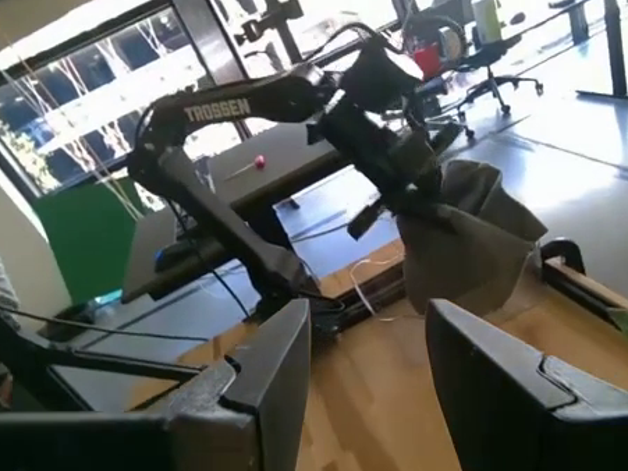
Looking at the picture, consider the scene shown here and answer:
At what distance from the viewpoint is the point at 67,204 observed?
3396 mm

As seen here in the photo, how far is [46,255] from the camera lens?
3.529 m

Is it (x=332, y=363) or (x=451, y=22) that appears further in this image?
(x=451, y=22)

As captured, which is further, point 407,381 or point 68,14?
point 68,14

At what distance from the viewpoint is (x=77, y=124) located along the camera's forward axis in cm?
361.8

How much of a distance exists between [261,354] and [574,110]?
3787 mm

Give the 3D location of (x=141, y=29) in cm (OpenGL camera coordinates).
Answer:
(-132.8, 158.4, -351.6)

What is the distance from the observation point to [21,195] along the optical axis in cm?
354.6

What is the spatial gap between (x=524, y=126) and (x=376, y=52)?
3.304 m

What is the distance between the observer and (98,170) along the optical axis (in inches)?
147.65

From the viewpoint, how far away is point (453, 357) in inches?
3.38

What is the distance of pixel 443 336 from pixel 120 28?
4.036 m

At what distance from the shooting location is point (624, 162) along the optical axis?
2404mm

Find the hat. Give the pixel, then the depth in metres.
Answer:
(464, 245), 0.579 metres

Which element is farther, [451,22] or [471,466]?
[451,22]

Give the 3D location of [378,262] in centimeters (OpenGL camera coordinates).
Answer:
(12.7, -5.3, -88.2)

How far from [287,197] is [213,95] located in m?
0.612

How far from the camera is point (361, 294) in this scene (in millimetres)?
810
